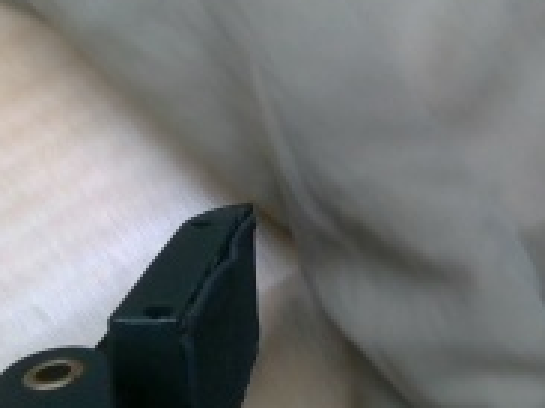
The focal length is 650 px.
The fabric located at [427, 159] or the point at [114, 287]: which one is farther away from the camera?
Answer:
point at [114, 287]
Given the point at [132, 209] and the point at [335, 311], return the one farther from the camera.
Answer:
point at [132, 209]
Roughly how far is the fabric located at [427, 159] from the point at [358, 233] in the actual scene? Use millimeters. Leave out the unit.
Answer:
16
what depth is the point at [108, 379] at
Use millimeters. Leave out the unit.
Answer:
67
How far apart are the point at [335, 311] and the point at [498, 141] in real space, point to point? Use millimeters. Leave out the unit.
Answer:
42
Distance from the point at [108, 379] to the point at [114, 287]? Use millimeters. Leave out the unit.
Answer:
54
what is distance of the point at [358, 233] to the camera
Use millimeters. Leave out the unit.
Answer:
97
